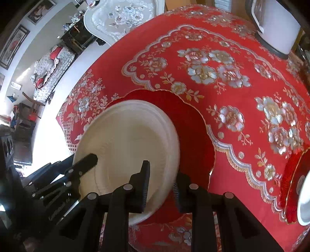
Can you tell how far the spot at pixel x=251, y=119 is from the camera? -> 161 millimeters.
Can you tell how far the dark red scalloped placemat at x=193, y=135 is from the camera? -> 139 millimeters.
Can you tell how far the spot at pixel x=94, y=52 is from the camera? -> 1767 millimeters.
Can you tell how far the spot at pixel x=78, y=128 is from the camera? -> 269 millimeters.
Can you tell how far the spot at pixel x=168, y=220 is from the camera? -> 125 millimeters.
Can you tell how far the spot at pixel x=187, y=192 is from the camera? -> 76 millimeters.
